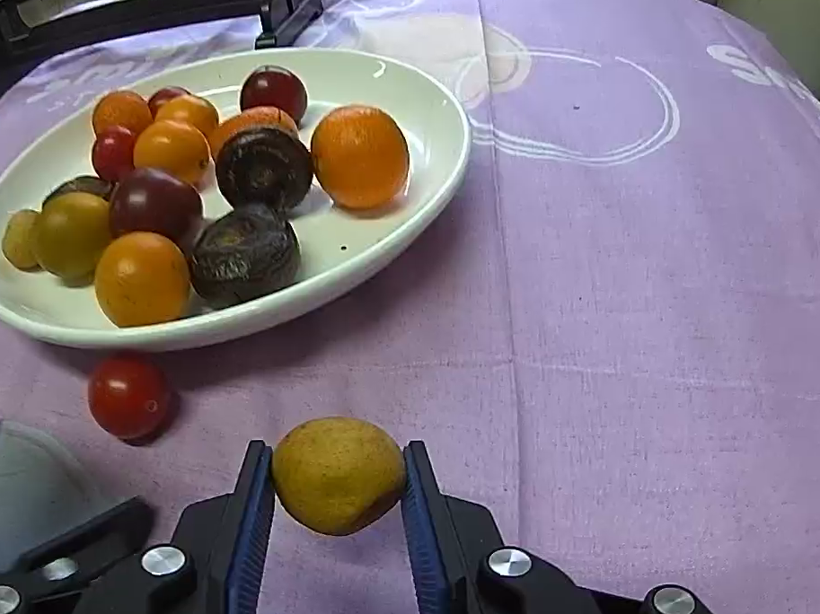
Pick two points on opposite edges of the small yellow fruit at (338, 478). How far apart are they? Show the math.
Actual size ~ 2.5 cm
Edges: (338, 416), (338, 536)
Size in the image = 536 - 416 = 120 px
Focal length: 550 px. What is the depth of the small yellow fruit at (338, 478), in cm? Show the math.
Distance = focal length * actual size / size in the image = 550 * 2.5 / 120 = 11.5 cm
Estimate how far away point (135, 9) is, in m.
0.45
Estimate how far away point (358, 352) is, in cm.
19.9
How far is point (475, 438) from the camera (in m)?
0.17
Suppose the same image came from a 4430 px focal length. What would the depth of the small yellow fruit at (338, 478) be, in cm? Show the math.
Distance = focal length * actual size / size in the image = 4430 * 2.5 / 120 = 92.3 cm
